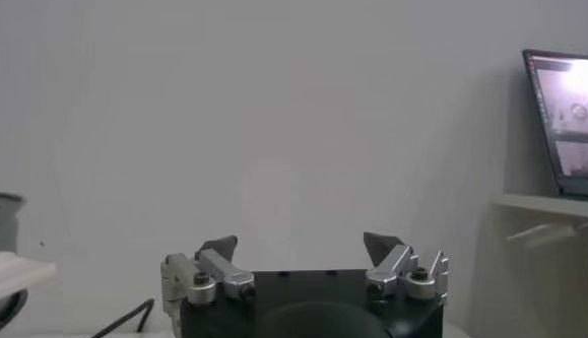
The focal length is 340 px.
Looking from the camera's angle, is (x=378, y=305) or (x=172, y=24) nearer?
(x=378, y=305)

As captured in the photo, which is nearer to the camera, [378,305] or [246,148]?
[378,305]

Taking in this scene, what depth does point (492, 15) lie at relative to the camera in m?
0.638

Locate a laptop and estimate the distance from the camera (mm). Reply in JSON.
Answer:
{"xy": [574, 119], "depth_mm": 588}

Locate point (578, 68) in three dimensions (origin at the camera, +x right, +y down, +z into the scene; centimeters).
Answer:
(53.3, -18.8, 62.3)

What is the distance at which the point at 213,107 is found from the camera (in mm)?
534

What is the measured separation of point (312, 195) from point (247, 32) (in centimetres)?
28.7

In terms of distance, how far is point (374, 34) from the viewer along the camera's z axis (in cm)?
58.8

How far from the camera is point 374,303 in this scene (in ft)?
0.469

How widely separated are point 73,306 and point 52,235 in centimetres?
11.0

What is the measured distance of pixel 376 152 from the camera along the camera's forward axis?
59.0cm

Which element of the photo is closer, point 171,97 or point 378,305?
point 378,305

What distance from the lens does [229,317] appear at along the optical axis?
13.2cm

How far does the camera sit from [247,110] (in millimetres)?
545

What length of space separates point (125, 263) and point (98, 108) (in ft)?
0.788

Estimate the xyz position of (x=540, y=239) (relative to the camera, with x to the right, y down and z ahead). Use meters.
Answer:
(0.411, 0.117, 0.553)

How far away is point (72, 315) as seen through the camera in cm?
49.5

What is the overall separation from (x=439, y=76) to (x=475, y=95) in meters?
0.085
